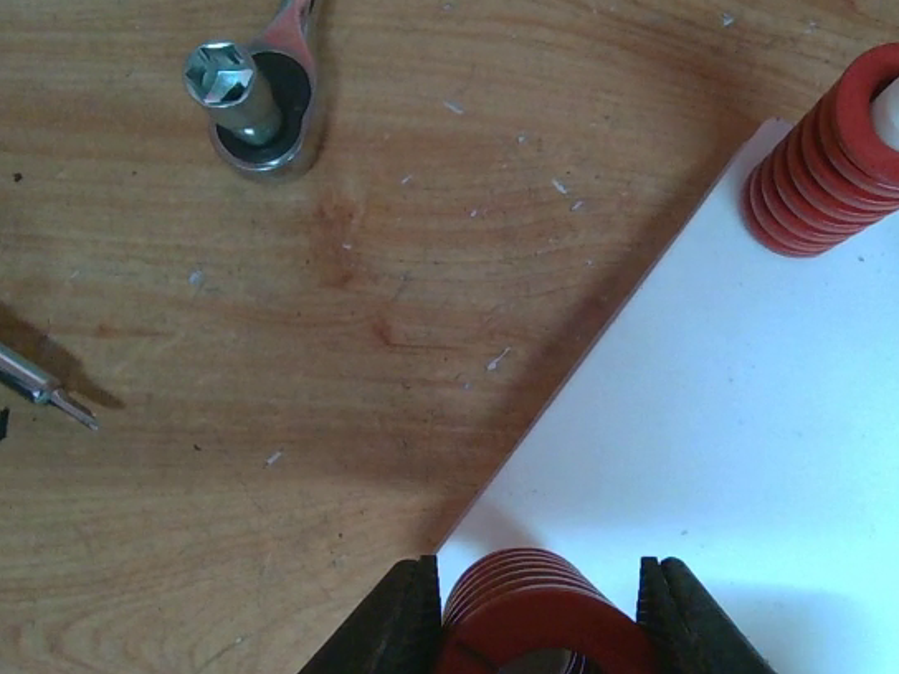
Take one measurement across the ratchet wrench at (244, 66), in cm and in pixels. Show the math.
Physical size ≈ 3.4 cm
Edge pixels: (186, 64), (316, 70)
Size in the image = √((316 − 186)² + (70 − 64)²) = 130 px
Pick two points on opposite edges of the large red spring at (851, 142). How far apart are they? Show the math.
Physical size ≈ 2.8 cm
Edge pixels: (824, 96), (891, 210)
Size in the image = √((891 − 824)² + (210 − 96)²) = 132 px
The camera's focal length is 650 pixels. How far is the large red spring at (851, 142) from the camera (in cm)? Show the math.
Depth = focal length × physical size / size in the image = 650 × 2.8 / 132 = 13.8 cm
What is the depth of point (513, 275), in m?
0.183
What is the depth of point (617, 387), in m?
0.166
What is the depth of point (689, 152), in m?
0.189
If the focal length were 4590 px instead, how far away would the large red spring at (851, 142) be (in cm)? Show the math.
Depth = focal length × physical size / size in the image = 4590 × 2.8 / 132 = 97.4 cm
